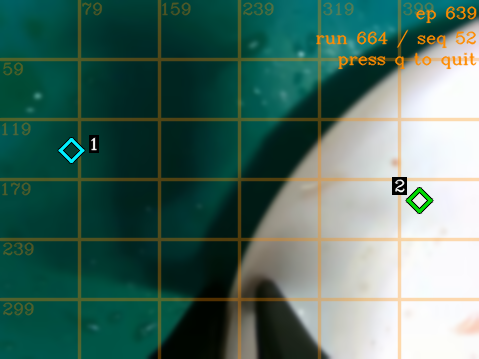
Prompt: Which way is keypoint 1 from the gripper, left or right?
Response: left

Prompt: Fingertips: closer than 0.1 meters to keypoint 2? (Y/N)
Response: Y

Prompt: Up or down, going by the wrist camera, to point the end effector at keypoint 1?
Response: up

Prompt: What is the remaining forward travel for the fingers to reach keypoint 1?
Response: ~0.008 meters

